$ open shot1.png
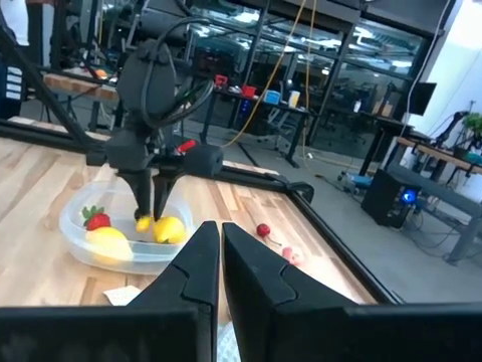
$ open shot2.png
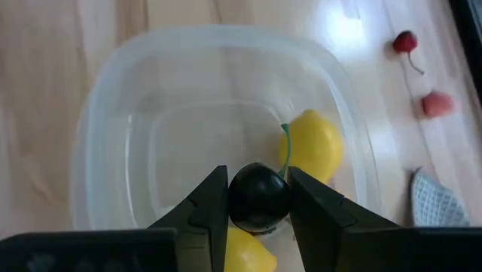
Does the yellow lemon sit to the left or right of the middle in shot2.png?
Right
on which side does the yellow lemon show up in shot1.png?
Left
